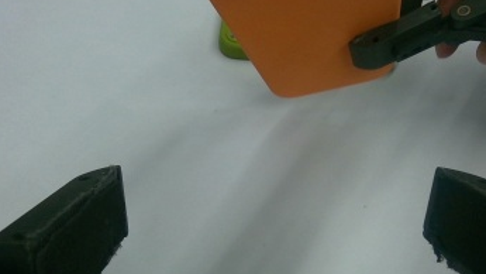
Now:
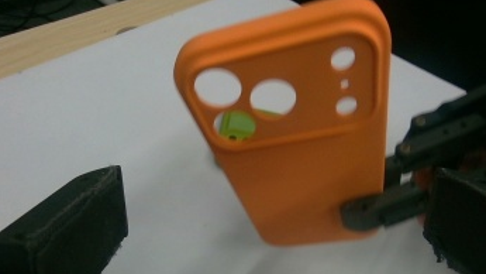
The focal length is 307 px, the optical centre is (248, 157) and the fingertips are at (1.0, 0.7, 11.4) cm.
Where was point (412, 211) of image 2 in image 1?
[428, 39]
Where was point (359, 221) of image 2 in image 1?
[371, 57]
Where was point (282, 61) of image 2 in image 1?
out of view
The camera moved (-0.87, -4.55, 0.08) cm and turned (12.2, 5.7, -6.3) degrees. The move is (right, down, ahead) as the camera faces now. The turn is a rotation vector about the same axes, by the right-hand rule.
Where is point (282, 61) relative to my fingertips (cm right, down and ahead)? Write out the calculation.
In image 1: out of view, so can't triangulate
Estimated depth ≈ 9.9 cm
Right of the camera = (x − centre x) × depth / focal length = (282 − 248) × 9.9 / 307 = 1.1 cm
Down from the camera = (y − centre y) × depth / focal length = (61 − 157) × 9.9 / 307 = -3.1 cm
From the fingertips = (right, down, depth) − fingertips = (1.1, -3.1, 9.9) − (1.0, 0.7, 11.4) = (0.1, -3.8, -1.5) cm
Between the fingers? no
